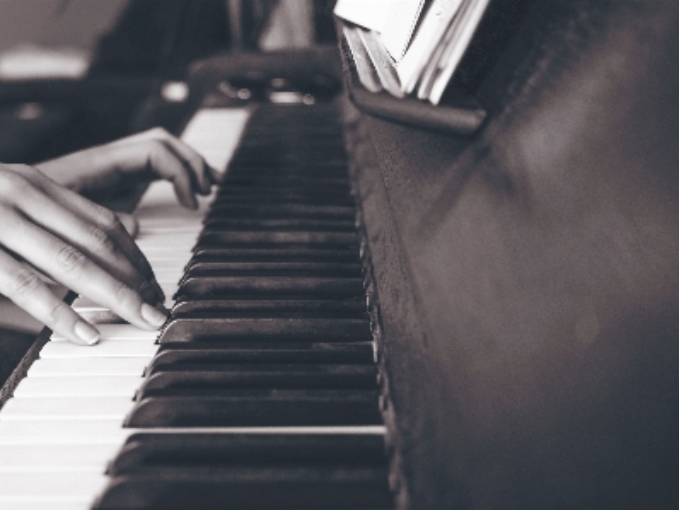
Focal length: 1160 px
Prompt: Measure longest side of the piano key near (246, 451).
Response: 93 millimetres

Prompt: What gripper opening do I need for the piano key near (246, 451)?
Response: 11 millimetres

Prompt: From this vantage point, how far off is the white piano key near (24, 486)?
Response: 409 millimetres

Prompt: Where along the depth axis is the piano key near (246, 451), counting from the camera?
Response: 412 millimetres

